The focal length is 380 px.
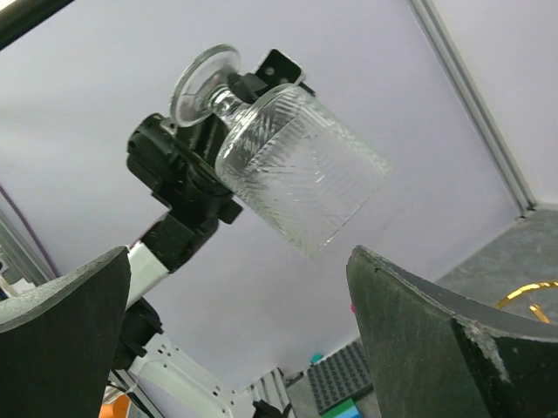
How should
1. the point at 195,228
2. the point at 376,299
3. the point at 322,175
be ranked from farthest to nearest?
the point at 195,228 > the point at 322,175 > the point at 376,299

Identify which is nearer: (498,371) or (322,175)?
(498,371)

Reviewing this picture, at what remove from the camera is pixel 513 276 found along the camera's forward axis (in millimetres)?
759

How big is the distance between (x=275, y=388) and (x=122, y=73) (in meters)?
0.758

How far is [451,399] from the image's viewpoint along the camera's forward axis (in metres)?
0.079

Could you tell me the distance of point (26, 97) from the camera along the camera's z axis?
71.8 centimetres

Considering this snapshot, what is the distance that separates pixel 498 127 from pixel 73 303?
39.68 inches

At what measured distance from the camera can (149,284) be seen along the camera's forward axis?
1.474ft

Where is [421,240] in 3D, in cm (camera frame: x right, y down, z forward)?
(34.0, 7.7, 94.3)

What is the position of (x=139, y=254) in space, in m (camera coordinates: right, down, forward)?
(-0.168, 0.055, 0.437)

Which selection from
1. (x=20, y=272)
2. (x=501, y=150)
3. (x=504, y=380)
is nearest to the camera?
(x=504, y=380)

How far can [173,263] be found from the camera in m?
0.432

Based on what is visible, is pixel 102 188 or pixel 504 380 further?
pixel 102 188

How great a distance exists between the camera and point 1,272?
71.8 cm

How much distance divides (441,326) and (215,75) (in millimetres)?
178

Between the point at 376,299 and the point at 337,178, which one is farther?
the point at 337,178

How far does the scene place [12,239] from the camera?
719mm

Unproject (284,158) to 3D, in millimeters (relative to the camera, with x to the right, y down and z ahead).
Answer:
(2, -23, 172)

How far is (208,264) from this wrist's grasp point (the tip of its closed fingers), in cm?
71.8

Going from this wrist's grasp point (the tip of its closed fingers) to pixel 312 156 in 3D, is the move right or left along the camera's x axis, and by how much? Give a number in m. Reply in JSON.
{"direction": "right", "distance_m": 0.031}

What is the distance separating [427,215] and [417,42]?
39.6 cm

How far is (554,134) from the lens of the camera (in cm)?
79.8

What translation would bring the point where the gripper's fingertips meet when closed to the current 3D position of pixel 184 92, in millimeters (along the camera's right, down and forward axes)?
(-36, -81, 54)

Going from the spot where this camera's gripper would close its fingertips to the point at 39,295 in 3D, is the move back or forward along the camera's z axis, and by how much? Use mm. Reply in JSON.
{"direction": "back", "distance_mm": 61}

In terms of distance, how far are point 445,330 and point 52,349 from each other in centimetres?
8.7

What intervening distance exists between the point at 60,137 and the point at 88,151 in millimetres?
63

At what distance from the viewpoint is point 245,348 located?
890 mm
